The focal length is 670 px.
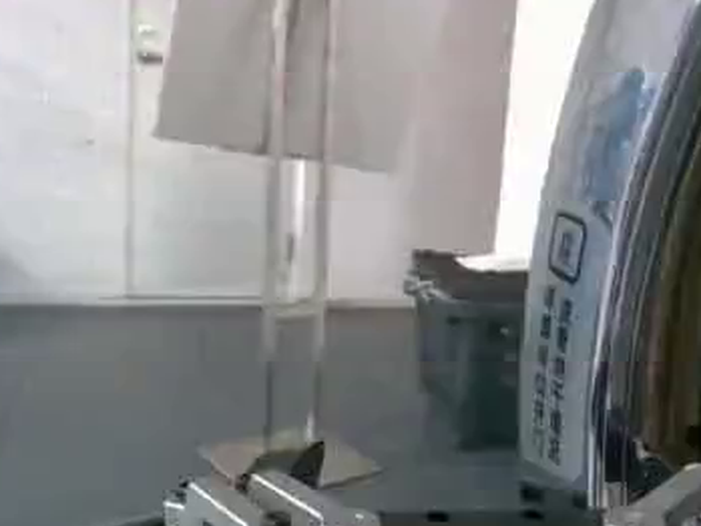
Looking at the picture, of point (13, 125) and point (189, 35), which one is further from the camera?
point (13, 125)

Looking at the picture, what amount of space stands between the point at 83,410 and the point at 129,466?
39.1 cm

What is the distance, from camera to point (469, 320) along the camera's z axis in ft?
4.596

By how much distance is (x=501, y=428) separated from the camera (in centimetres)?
146.0

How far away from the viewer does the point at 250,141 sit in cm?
135.1

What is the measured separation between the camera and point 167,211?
3047mm

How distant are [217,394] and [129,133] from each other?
1.489 metres

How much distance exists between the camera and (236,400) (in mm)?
1852

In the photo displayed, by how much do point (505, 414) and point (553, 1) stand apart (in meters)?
1.085

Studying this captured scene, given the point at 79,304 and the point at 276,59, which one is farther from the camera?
the point at 79,304

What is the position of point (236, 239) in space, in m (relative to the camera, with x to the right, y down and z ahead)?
(-0.506, -0.101, 3.144)

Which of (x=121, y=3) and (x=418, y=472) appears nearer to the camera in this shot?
(x=418, y=472)

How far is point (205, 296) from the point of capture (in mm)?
3143

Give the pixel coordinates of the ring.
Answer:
(657, 314)

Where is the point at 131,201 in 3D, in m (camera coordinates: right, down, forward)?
(-0.914, -0.255, 2.997)

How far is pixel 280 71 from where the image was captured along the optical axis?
1.258 meters

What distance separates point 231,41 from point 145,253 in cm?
194.0

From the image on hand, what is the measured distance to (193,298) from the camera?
123.22 inches
